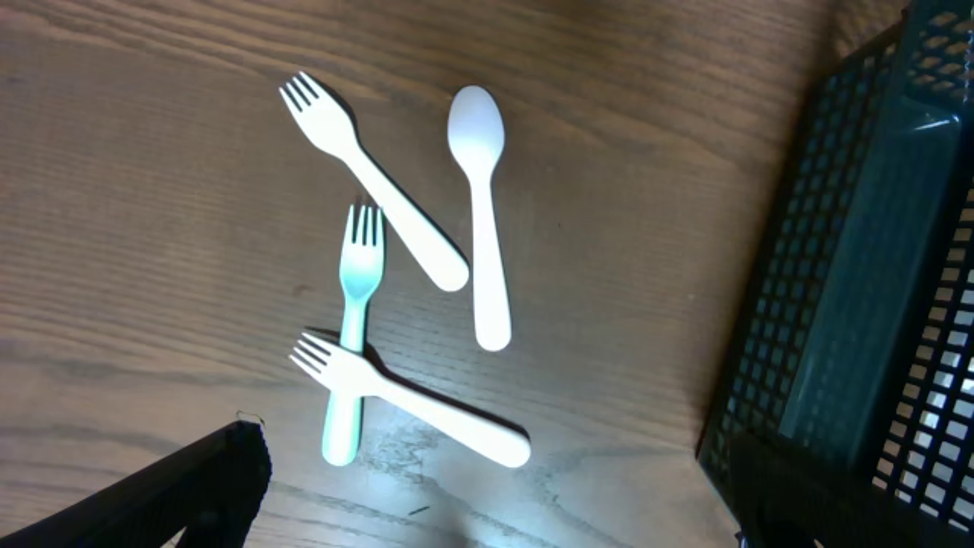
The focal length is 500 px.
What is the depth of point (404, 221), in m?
0.300
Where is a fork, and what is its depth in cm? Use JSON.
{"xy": [323, 119], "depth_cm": 29.1}
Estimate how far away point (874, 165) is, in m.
0.227
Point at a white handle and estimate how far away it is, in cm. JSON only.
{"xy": [434, 251], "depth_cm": 30.1}
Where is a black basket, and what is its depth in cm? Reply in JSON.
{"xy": [846, 378], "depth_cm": 31.6}
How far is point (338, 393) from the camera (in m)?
0.301
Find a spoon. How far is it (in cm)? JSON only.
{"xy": [475, 127], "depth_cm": 29.5}
